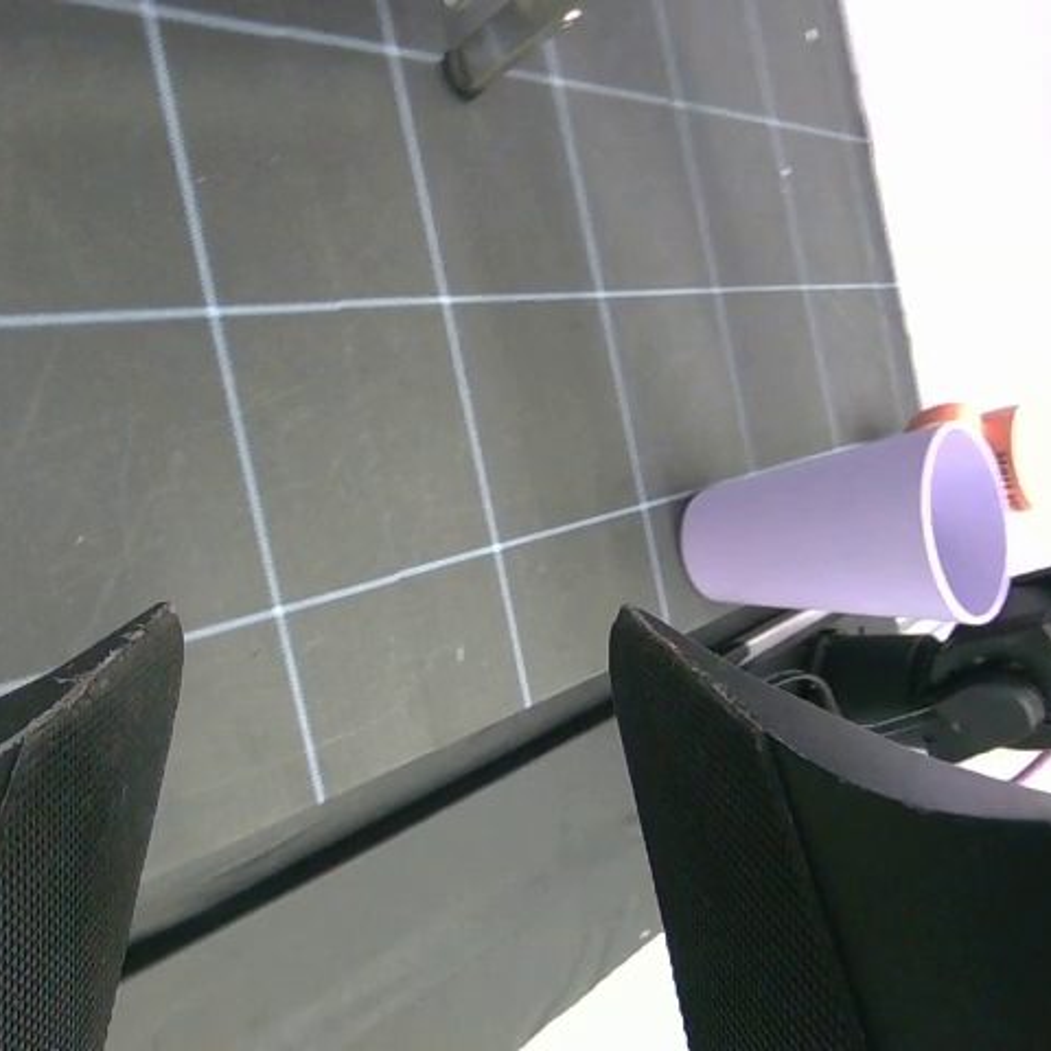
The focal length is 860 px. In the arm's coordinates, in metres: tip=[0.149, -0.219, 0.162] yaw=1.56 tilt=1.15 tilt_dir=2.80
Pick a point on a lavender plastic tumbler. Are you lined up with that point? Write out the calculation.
Lavender plastic tumbler: pixel (885, 526)
Going straight down, the gripper lands at: (109, 652)
Offset right in the image ≈ 0.278 m
Offset up in the image ≈ 0.053 m
Image right, in the arm's axes = (cos(yaw), sin(yaw)) = (cos(1.56), sin(1.56)) = (0.011, 1.000)
Image up, in the arm's axes = (-sin(yaw), cos(yaw)) = (-1.000, 0.011)
Move = offset right · image right + offset up · image up = 0.278 · (0.011, 1.000) + 0.053 · (-1.000, 0.011) = (-0.050, 0.279) m
Target = tip + move = (0.149, -0.219) + (-0.050, 0.279) = (0.099, 0.060) m
Distance to move = √((-0.050)² + 0.279²) = 0.283 m
Lined up (within 0.02 m)? 0.283 ≥ 0.02, so no
